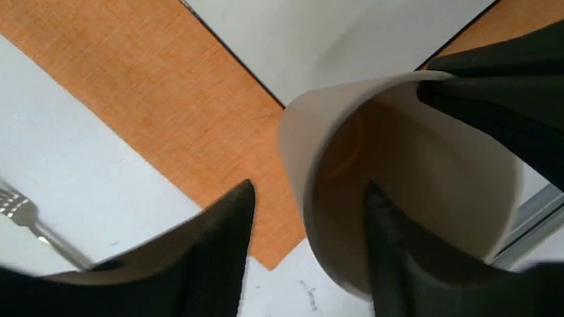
Q1. Always grabbing the leftmost remaining item in view, which of the silver metal fork at (7,202) or the cup at (350,135) gets picked second?
A1. the cup

Q2. If I want to set a napkin beside the silver metal fork at (7,202) on the side facing the cup at (350,135), which side of the silver metal fork at (7,202) is that in the image, left or right?
A2. right

